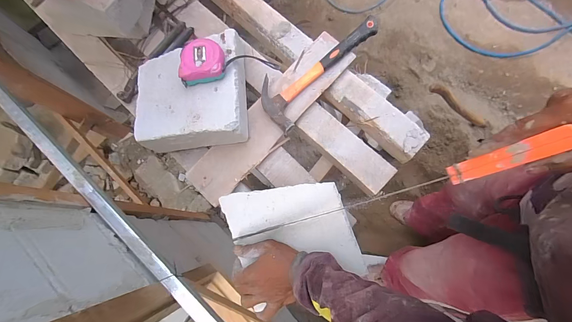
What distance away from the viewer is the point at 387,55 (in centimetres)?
213.4

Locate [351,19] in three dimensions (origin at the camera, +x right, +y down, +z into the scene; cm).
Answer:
(52.4, -113.0, 225.2)

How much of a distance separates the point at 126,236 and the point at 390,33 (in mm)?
2251

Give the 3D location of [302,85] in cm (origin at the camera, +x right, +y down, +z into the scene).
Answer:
(3.2, -15.1, 56.9)

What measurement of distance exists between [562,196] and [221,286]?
91.1 centimetres

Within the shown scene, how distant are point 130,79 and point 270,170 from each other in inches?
14.65

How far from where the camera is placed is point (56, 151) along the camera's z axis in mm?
729

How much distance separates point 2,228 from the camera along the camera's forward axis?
1.473ft

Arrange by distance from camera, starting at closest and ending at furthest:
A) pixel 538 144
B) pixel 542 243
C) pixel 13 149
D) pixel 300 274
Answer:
pixel 538 144 < pixel 542 243 < pixel 300 274 < pixel 13 149

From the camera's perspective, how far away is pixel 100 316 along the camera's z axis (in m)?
0.426

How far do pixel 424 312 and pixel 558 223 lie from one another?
16.7cm

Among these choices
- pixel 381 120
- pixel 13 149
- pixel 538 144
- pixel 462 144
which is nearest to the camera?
pixel 538 144

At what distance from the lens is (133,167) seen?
6.305 ft

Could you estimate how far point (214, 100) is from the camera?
51.8 centimetres

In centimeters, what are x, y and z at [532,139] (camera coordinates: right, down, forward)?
(23.1, -2.0, 26.5)

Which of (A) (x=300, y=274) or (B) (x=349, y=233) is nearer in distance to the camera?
(A) (x=300, y=274)

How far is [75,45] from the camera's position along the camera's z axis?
2.193 ft

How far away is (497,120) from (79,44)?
2.248m

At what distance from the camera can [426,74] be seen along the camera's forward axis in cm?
203.7

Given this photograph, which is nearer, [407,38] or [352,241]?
[352,241]

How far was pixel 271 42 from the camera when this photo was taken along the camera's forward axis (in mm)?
646

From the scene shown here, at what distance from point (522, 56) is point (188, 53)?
2585 millimetres

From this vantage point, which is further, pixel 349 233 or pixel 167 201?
pixel 167 201
